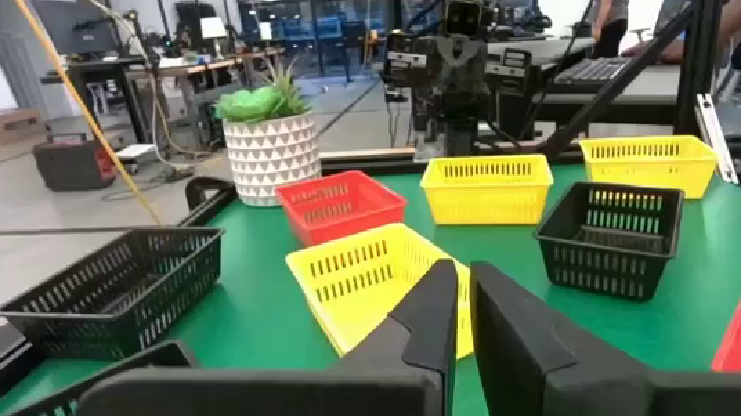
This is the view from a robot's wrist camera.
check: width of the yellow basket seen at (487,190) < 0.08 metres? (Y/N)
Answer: N
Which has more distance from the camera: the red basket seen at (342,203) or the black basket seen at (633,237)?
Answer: the red basket
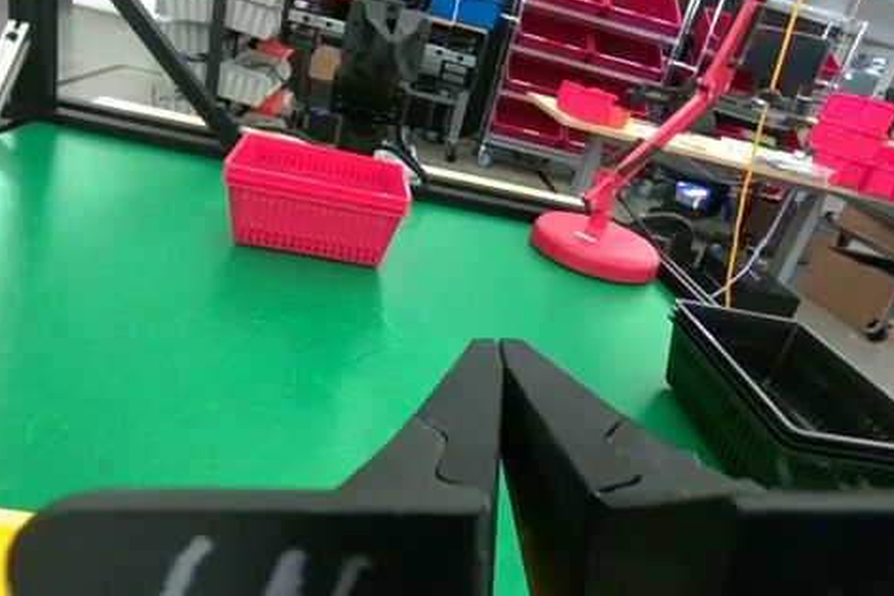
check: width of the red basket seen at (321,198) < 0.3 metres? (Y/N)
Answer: Y
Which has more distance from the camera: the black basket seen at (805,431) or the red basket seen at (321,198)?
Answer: the red basket
